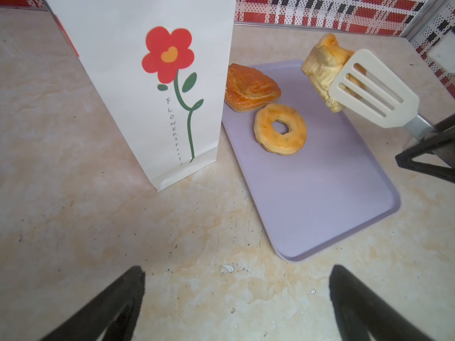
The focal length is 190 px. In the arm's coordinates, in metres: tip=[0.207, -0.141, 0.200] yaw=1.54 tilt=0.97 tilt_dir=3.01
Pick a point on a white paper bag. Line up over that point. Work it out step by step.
White paper bag: at (149, 88)
Going straight down, the gripper lands at: (213, 279)
Gap right in the picture ≈ -0.067 m
Gap up in the picture ≈ 0.123 m
Picture right, in the arm's axes = (cos(yaw), sin(yaw)) = (cos(1.54), sin(1.54)) = (0.031, 1.000)
Picture up, in the arm's axes = (-sin(yaw), cos(yaw)) = (-1.000, 0.031)
Move = gap right * picture right + gap up * picture up = -0.067 * (0.031, 1.000) + 0.123 * (-1.000, 0.031) = (-0.125, -0.063) m
Target = tip + move = (0.207, -0.141) + (-0.125, -0.063) = (0.082, -0.204) m
Distance to move = sqrt((-0.125)^2 + (-0.063)^2) = 0.140 m
Lined up before the move (within 0.02 m)? 0.140 >= 0.02, so no
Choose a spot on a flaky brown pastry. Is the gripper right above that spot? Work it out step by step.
Flaky brown pastry: at (250, 88)
Going straight down, the gripper lands at: (213, 279)
Gap right in the picture ≈ 0.051 m
Gap up in the picture ≈ 0.296 m
Picture right, in the arm's axes = (cos(yaw), sin(yaw)) = (cos(1.54), sin(1.54)) = (0.031, 1.000)
Picture up, in the arm's axes = (-sin(yaw), cos(yaw)) = (-1.000, 0.031)
Move = gap right * picture right + gap up * picture up = 0.051 * (0.031, 1.000) + 0.296 * (-1.000, 0.031) = (-0.294, 0.060) m
Target = tip + move = (0.207, -0.141) + (-0.294, 0.060) = (-0.087, -0.081) m
Distance to move = sqrt((-0.294)^2 + 0.060^2) = 0.300 m
Lined up (within 0.02 m)? 0.300 >= 0.02, so no
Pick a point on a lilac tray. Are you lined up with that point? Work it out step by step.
Lilac tray: at (328, 192)
Going straight down, the gripper lands at: (213, 279)
Gap right in the picture ≈ 0.197 m
Gap up in the picture ≈ 0.127 m
Picture right, in the arm's axes = (cos(yaw), sin(yaw)) = (cos(1.54), sin(1.54)) = (0.031, 1.000)
Picture up, in the arm's axes = (-sin(yaw), cos(yaw)) = (-1.000, 0.031)
Move = gap right * picture right + gap up * picture up = 0.197 * (0.031, 1.000) + 0.127 * (-1.000, 0.031) = (-0.121, 0.201) m
Target = tip + move = (0.207, -0.141) + (-0.121, 0.201) = (0.086, 0.060) m
Distance to move = sqrt((-0.121)^2 + 0.201^2) = 0.235 m
Lined up (within 0.02 m)? 0.235 >= 0.02, so no
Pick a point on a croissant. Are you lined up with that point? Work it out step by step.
Croissant: at (324, 67)
Going straight down, the gripper lands at: (213, 279)
Gap right in the picture ≈ 0.101 m
Gap up in the picture ≈ 0.189 m
Picture right, in the arm's axes = (cos(yaw), sin(yaw)) = (cos(1.54), sin(1.54)) = (0.031, 1.000)
Picture up, in the arm's axes = (-sin(yaw), cos(yaw)) = (-1.000, 0.031)
Move = gap right * picture right + gap up * picture up = 0.101 * (0.031, 1.000) + 0.189 * (-1.000, 0.031) = (-0.186, 0.107) m
Target = tip + move = (0.207, -0.141) + (-0.186, 0.107) = (0.021, -0.034) m
Distance to move = sqrt((-0.186)^2 + 0.107^2) = 0.215 m
Lined up (within 0.02 m)? 0.215 >= 0.02, so no
